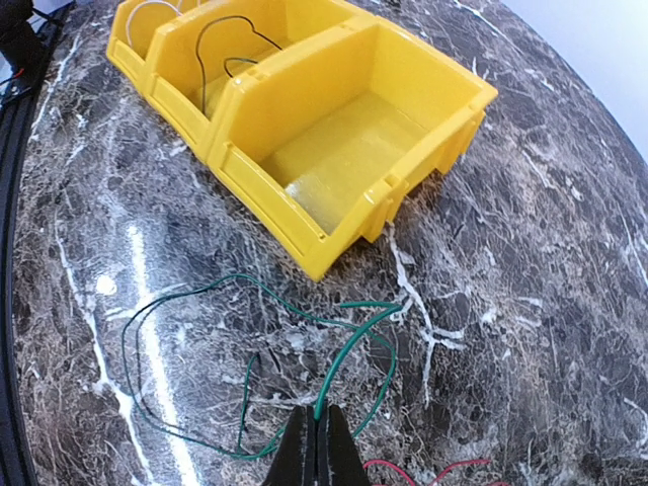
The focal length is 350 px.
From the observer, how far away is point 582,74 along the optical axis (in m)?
0.359

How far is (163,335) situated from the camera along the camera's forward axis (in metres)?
0.223

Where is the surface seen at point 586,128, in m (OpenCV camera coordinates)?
(0.314, -0.133, 0.299)

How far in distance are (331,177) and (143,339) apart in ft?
0.611

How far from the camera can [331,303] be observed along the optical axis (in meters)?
0.231

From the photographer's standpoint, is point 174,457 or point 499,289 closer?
point 174,457

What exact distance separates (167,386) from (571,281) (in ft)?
1.049

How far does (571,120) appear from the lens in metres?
0.303

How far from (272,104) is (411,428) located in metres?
0.238

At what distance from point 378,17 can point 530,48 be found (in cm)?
27.7

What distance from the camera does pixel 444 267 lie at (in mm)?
240

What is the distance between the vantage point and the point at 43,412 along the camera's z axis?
0.194 meters

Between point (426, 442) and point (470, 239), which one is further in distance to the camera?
point (470, 239)

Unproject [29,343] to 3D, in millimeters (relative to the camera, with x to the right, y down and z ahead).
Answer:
(-239, 84, 215)

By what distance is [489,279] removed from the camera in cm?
23.5

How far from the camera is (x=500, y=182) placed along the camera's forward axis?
26.8 cm

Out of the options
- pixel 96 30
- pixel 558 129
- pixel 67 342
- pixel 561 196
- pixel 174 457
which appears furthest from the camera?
pixel 96 30
